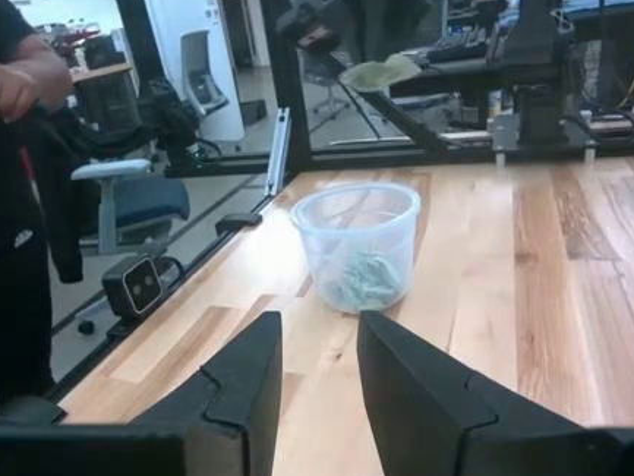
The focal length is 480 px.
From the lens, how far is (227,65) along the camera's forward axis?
4581 millimetres

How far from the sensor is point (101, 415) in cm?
32.5

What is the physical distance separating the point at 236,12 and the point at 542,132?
4.459 m

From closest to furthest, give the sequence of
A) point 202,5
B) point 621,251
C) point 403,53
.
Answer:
point 403,53 < point 621,251 < point 202,5

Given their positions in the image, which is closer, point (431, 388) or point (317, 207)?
point (431, 388)

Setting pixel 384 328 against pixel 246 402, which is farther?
pixel 384 328

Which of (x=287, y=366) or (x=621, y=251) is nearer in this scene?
(x=287, y=366)

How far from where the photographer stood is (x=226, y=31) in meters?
4.467

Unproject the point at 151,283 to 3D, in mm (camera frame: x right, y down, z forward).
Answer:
(-157, 43, 439)

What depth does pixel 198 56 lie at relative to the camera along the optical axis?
175.89 inches

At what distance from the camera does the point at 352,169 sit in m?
0.791

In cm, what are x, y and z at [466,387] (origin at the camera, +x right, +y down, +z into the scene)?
(2.2, 2.2, 7.1)

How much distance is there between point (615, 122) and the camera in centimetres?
72.3

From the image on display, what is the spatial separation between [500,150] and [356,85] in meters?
0.394

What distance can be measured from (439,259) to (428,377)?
1.344ft

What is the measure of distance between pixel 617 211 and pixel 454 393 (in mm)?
531

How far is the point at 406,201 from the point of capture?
0.400 m

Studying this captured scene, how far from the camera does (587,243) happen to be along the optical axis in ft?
1.513

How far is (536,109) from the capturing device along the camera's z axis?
67.1 cm

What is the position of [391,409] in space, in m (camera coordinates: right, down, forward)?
(0.013, 0.030, 0.085)

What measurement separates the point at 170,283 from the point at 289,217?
0.205m

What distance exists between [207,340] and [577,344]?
0.901 feet

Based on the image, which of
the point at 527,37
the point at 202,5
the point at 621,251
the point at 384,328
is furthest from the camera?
the point at 202,5
